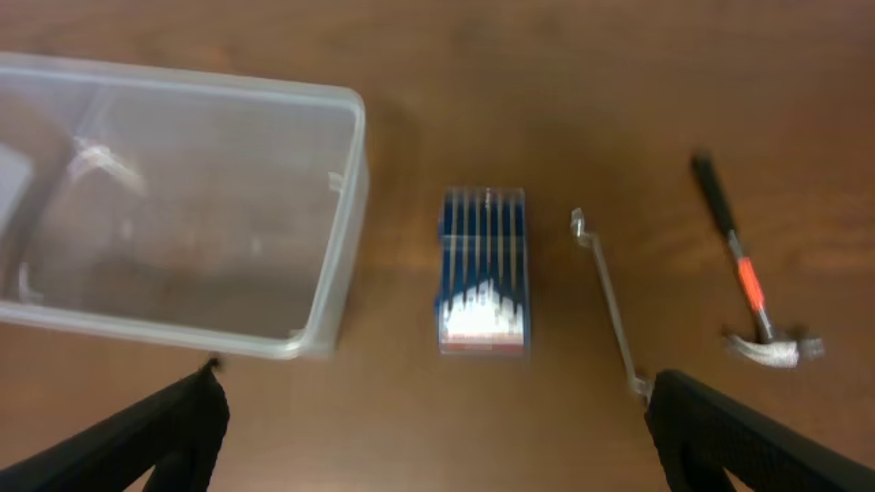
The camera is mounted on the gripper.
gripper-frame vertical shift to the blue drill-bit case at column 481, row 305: down 121 mm
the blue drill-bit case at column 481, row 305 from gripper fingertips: 264 mm
